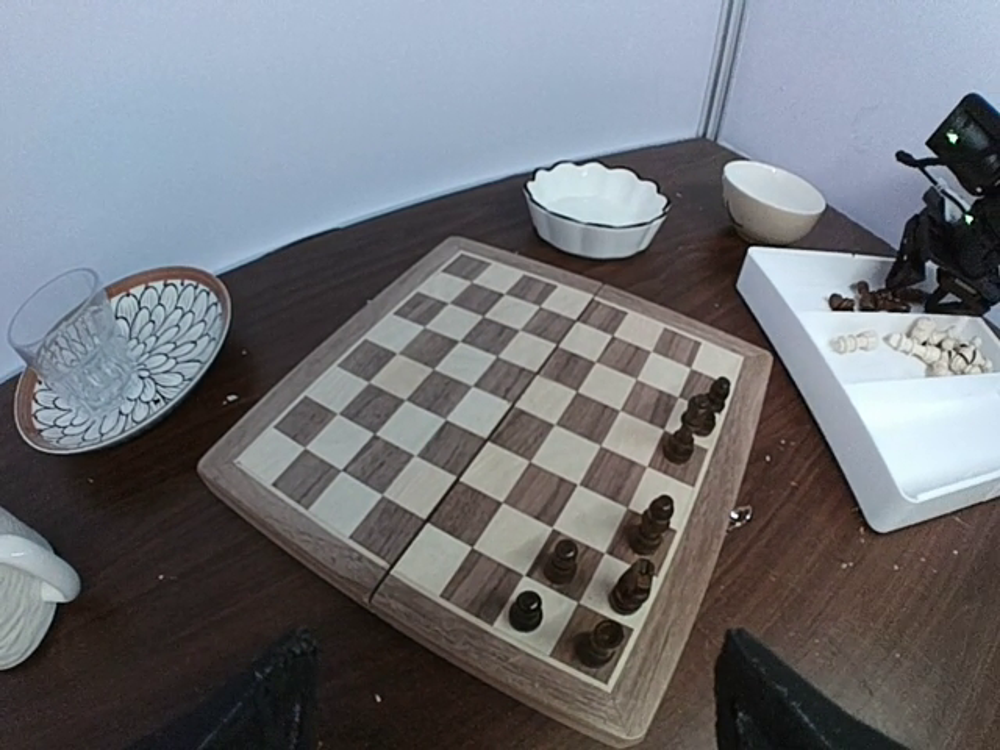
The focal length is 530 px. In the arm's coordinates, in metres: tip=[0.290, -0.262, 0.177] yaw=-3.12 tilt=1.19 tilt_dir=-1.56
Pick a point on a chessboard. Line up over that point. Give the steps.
Chessboard: pixel (477, 425)
Spot straight below the gripper: (509, 744)
Error right in the image ≈ -0.020 m
Error up in the image ≈ 0.172 m
Image right, in the arm's axes = (cos(yaw), sin(yaw)) = (cos(-3.12), sin(-3.12)) = (-1.000, -0.022)
Image up, in the arm's axes = (-sin(yaw), cos(yaw)) = (0.022, -1.000)
Move = error right × image right + error up × image up = -0.020 × (-1.000, -0.022) + 0.172 × (0.022, -1.000) = (0.024, -0.172) m
New position = tip + move = (0.290, -0.262) + (0.024, -0.172) = (0.314, -0.434) m
Distance to move = √(0.024² + (-0.172)²) = 0.174 m
Lined up before moving (within 0.02 m)? 0.174 ≥ 0.02, so no
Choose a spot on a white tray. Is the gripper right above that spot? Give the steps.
White tray: pixel (911, 436)
Spot straight below the gripper: (509, 744)
Error right in the image ≈ 0.319 m
Error up in the image ≈ 0.183 m
Image right, in the arm's axes = (cos(yaw), sin(yaw)) = (cos(-3.12), sin(-3.12)) = (-1.000, -0.022)
Image up, in the arm's axes = (-sin(yaw), cos(yaw)) = (0.022, -1.000)
Move = error right × image right + error up × image up = 0.319 × (-1.000, -0.022) + 0.183 × (0.022, -1.000) = (-0.315, -0.190) m
New position = tip + move = (0.290, -0.262) + (-0.315, -0.190) = (-0.025, -0.452) m
Distance to move = √((-0.315)² + (-0.190)²) = 0.368 m
Lined up (within 0.02 m)? 0.368 ≥ 0.02, so no
